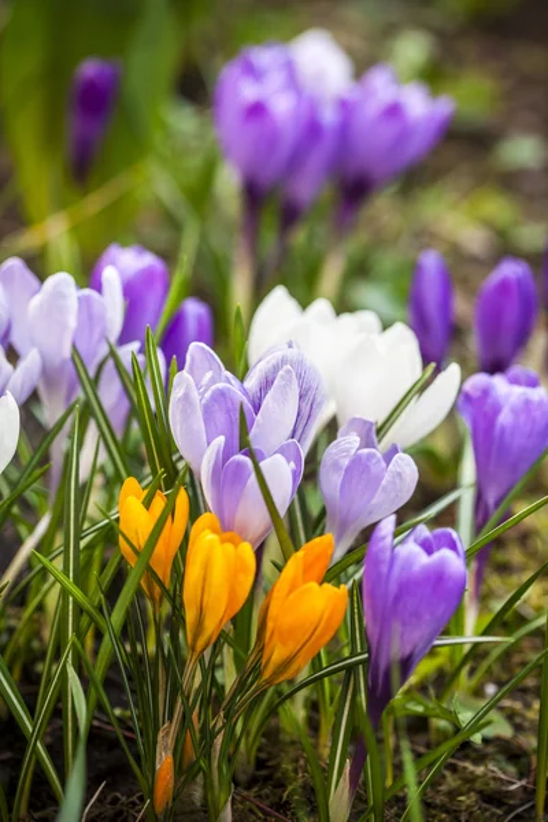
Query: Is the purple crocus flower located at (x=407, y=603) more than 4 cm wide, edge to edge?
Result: no
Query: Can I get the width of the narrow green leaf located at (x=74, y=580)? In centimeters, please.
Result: 0.4 cm
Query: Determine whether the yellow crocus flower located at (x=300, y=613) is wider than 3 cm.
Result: no
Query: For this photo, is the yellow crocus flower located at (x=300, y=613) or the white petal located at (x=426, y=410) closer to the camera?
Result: the yellow crocus flower
